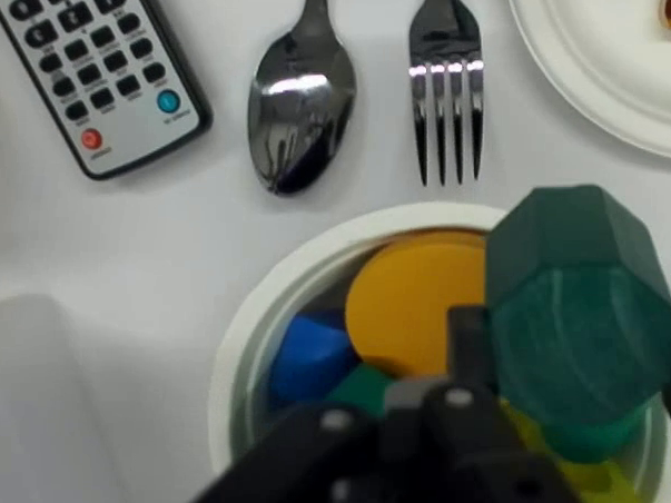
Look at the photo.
Question: Distance from the green block at pixel (579, 312) to the bowl at pixel (229, 378) in centimetres?
Answer: 13.8 cm

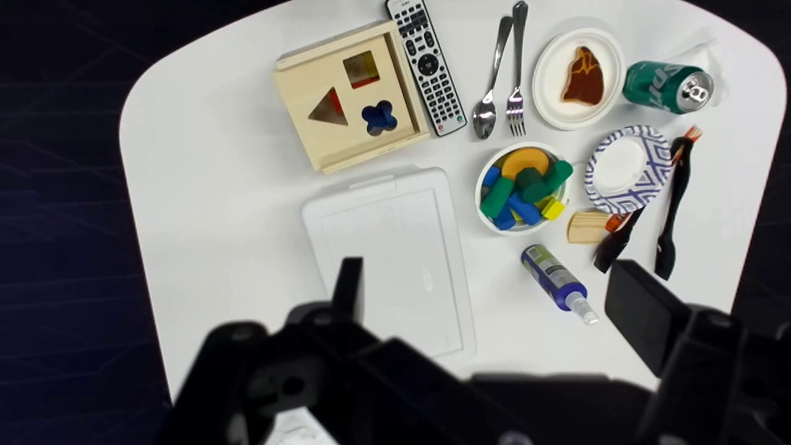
Question: Distance from the shiny metal spoon at pixel (485, 118) to the round white plate at pixel (547, 81) in centimetres?
Answer: 11.4 cm

